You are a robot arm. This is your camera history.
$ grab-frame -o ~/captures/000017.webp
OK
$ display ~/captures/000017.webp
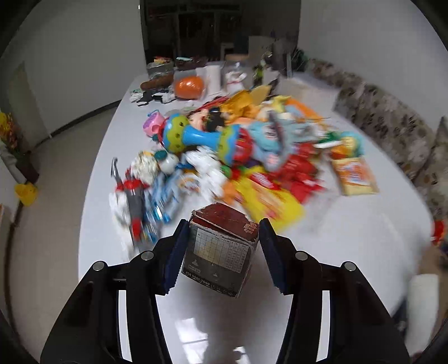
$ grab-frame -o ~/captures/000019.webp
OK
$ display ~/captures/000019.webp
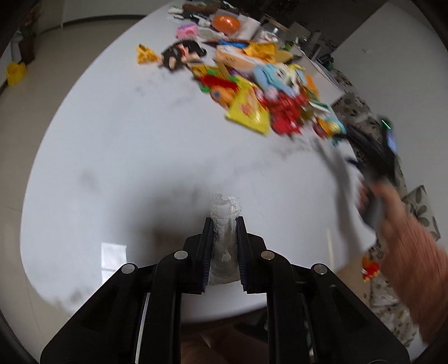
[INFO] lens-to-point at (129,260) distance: 133mm
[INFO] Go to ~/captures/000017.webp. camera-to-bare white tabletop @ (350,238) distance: 213mm
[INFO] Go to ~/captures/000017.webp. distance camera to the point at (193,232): 115mm
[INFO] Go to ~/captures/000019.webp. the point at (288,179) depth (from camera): 267mm
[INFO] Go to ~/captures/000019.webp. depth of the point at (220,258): 110mm
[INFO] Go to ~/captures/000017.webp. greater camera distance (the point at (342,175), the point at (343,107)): the point at (343,107)
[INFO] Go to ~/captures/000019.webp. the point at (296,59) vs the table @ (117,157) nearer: the table @ (117,157)
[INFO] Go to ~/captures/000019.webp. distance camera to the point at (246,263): 71mm
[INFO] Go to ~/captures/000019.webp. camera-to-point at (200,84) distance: 271mm
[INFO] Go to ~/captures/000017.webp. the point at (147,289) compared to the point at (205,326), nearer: the point at (147,289)
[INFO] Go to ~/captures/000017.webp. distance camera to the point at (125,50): 1797mm
